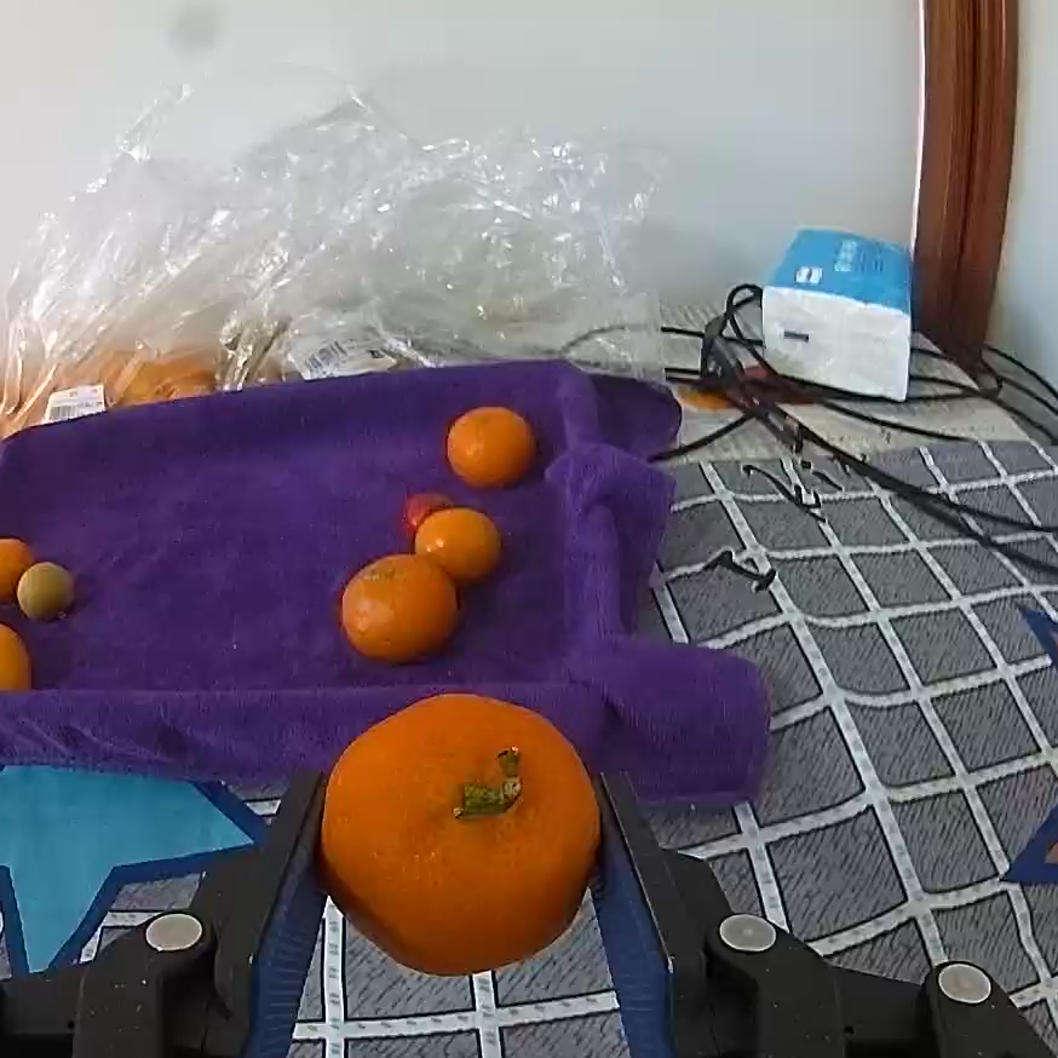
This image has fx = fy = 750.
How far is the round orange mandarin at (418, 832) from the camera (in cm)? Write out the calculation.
Actual size ≈ 3.8 cm
Edges: (320, 826), (598, 845)
Apparent size = √((598 − 320)² + (845 − 826)²) = 279 px
Depth = focal length × actual size ÷ apparent size = 750 × 3.8 ÷ 279 = 10.2 cm
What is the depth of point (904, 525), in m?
0.295
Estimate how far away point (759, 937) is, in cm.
7.3
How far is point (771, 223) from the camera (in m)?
0.464
